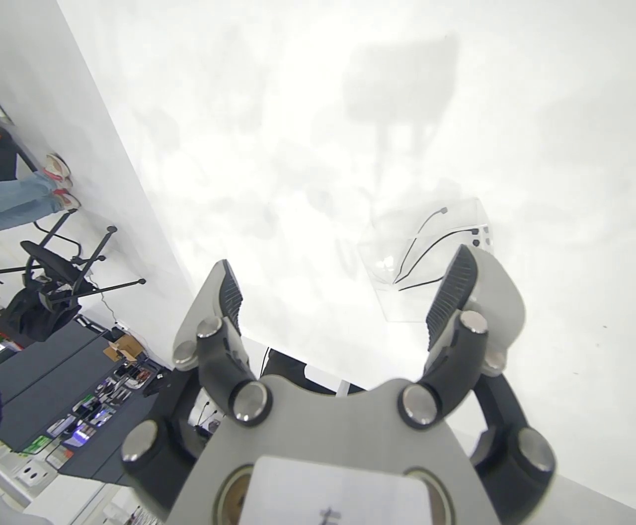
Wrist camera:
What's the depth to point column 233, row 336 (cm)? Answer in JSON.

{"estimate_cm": 8.1}

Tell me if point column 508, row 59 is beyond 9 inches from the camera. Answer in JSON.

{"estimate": false}

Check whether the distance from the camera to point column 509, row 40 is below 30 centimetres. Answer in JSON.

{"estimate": true}

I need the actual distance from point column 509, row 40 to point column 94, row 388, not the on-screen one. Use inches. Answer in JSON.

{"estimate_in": 209.6}

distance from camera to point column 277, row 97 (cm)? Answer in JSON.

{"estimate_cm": 17.8}

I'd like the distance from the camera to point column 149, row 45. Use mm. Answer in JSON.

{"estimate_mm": 192}

